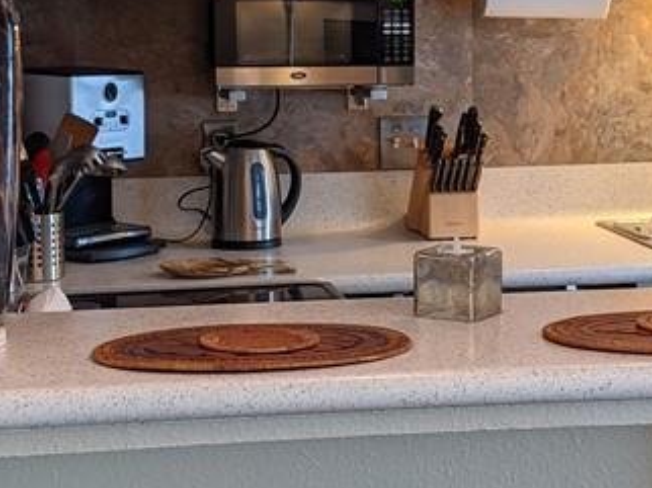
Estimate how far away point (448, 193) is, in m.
3.339
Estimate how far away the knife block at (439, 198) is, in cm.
339.2
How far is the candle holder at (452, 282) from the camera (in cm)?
174.4
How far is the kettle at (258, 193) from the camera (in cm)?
323.4
